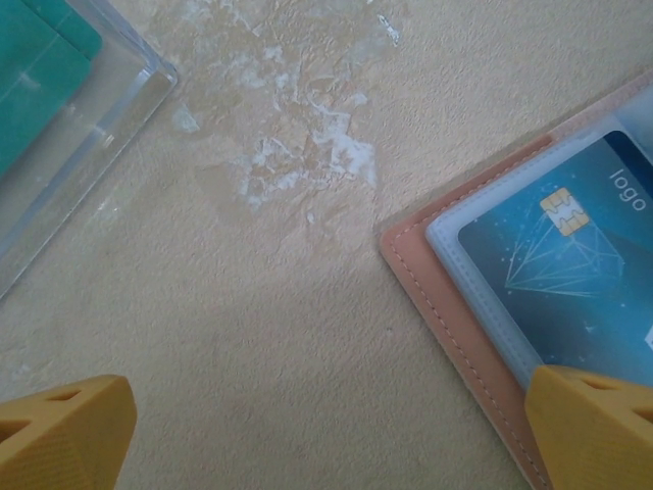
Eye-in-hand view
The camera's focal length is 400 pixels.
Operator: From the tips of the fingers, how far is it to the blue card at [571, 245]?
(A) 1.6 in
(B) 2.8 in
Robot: B
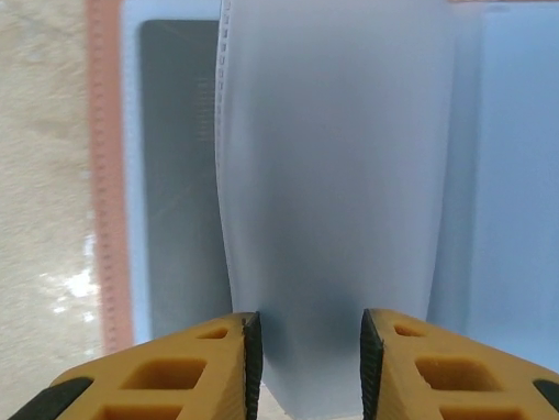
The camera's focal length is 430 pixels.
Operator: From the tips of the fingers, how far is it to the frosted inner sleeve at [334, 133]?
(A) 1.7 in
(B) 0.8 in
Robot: A
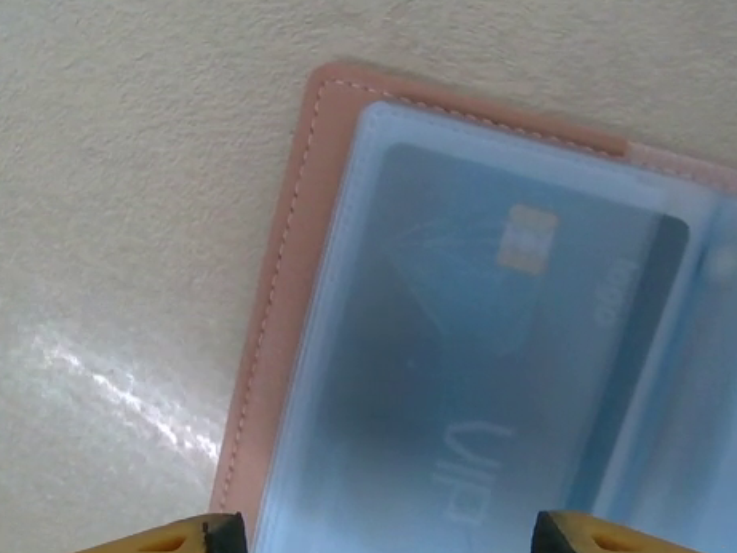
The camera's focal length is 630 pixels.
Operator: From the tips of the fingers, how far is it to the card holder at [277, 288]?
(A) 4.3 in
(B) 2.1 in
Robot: B
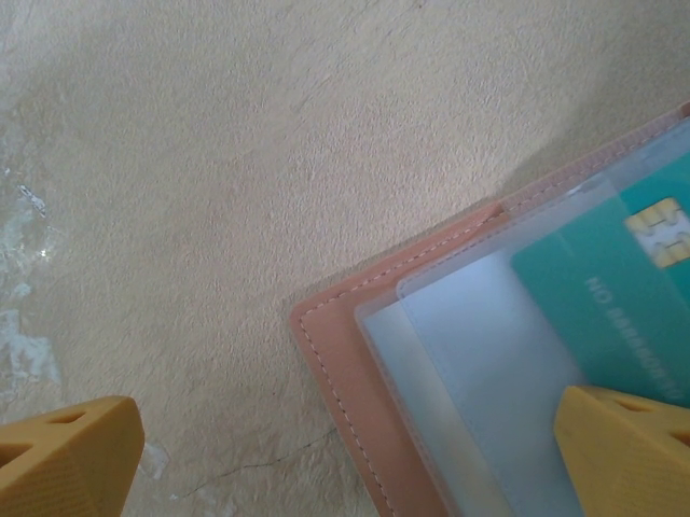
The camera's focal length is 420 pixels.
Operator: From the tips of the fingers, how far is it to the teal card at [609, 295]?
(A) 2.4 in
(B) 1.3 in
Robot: A
